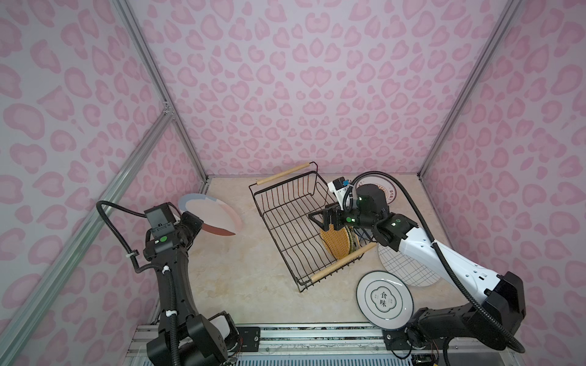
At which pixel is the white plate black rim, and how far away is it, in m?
(384, 299), 0.825 m
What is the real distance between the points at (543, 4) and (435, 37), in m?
0.26
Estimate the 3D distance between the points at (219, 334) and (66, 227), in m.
0.46
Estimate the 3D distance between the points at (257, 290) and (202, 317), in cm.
47.2
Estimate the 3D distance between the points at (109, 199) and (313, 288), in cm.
69.8
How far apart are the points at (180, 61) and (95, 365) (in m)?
0.99
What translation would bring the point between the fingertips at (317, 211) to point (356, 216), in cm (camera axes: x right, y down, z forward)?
10.2, 0.7, -10.2
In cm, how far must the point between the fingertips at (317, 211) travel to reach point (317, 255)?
24.9
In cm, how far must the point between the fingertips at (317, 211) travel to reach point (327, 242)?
25.5
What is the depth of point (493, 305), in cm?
39.3
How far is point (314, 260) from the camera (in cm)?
90.2
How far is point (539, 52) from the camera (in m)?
0.66
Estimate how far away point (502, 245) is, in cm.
79.4
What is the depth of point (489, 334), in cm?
42.6
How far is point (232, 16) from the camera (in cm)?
74.2
